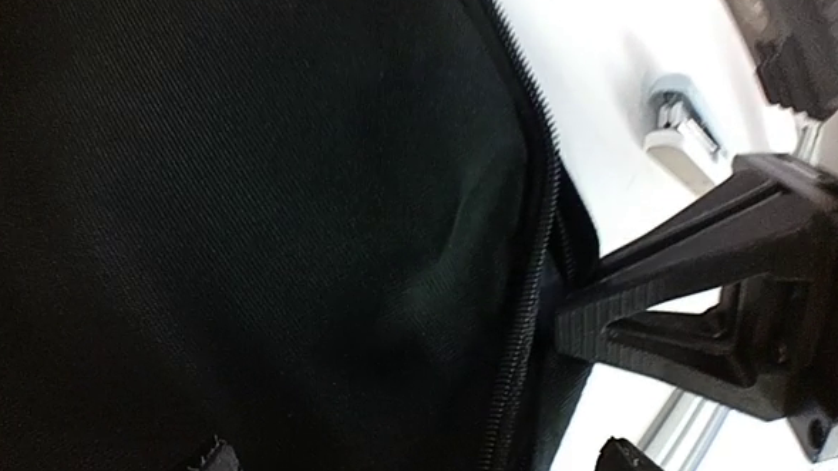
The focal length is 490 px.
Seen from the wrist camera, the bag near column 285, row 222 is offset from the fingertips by 37mm to the left.
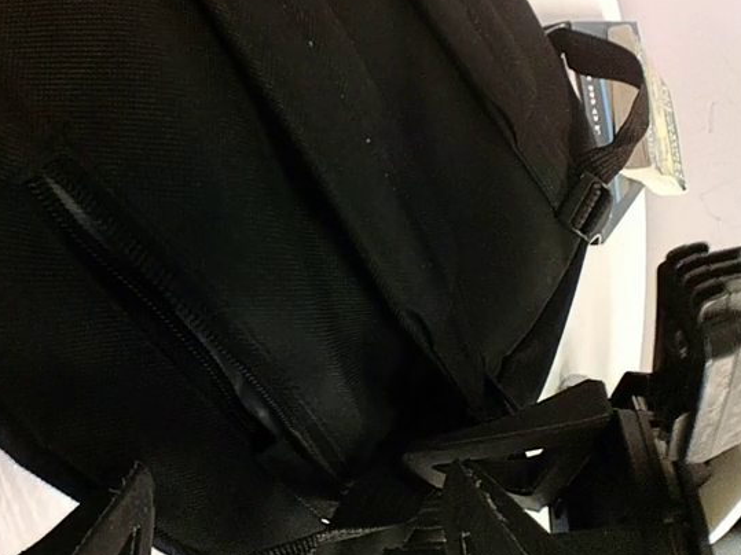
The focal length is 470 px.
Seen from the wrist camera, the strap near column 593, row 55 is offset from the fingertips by 159mm to the right.
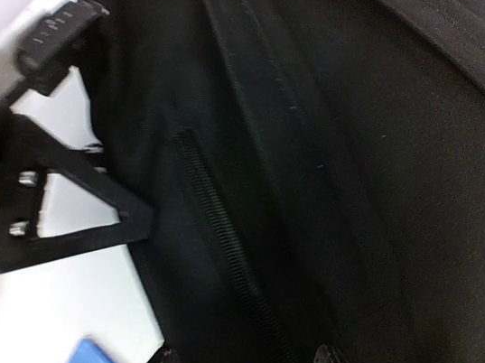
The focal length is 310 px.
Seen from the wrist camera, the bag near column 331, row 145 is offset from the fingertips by 34mm to the right.
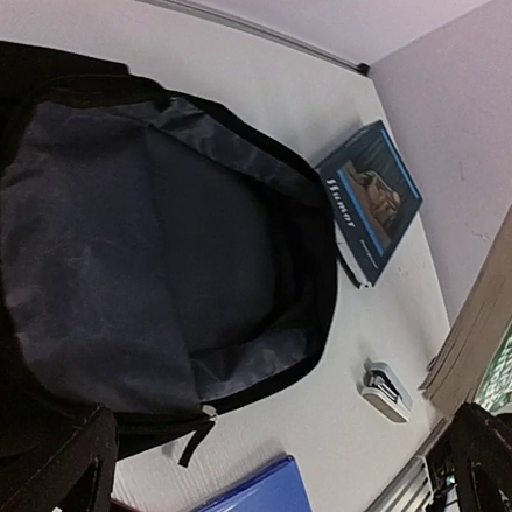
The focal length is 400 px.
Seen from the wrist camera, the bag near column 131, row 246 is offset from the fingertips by 108mm to the left.
